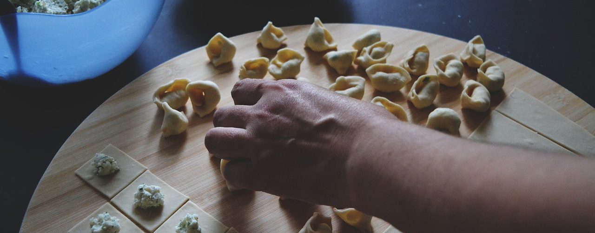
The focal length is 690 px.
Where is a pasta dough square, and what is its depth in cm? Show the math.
Position in the image: (114, 178)
Endpoints: (81, 178), (144, 166)
Span in pixels = √((144 - 81)² + (178 - 166)²) = 64 px
True span ≈ 4.7 cm
Distance from the camera = focal length × true span / span in pixels = 690 × 4.7 / 64 = 50.7 cm
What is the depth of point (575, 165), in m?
0.344
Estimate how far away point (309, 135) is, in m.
0.423
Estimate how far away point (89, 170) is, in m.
0.504
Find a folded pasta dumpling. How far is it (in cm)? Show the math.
Position in the image: (388, 77)
Endpoints: (366, 73), (410, 80)
Span in pixels = √((410 - 366)² + (80 - 73)²) = 45 px
True span ≈ 3.7 cm
Distance from the camera = focal length × true span / span in pixels = 690 × 3.7 / 45 = 56.7 cm
